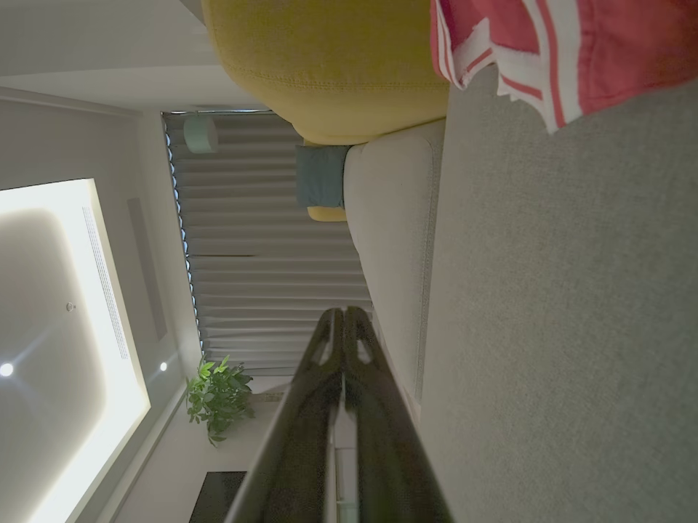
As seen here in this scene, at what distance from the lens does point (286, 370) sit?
13.714 ft

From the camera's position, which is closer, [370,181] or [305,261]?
[370,181]

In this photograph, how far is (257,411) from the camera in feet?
12.015

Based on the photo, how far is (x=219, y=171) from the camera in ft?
11.783

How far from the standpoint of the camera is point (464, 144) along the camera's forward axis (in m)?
0.311

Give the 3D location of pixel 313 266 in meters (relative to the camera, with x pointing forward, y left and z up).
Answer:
(3.909, 0.393, -0.063)

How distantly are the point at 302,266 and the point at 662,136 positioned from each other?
3.818 metres

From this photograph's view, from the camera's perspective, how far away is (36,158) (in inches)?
87.67

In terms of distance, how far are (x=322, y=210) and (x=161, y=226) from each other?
5.528ft

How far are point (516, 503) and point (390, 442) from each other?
8.74 inches

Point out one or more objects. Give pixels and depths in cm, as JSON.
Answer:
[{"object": "garment", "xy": [573, 50], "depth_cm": 12.5}]

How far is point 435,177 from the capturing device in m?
0.591

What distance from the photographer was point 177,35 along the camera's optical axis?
5.431 feet

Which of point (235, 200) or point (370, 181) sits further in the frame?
point (235, 200)

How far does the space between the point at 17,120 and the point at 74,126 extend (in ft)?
1.545

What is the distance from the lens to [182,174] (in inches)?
140.64

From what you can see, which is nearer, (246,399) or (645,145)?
(645,145)

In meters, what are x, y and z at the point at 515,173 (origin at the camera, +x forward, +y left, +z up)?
(0.225, -0.101, 0.053)
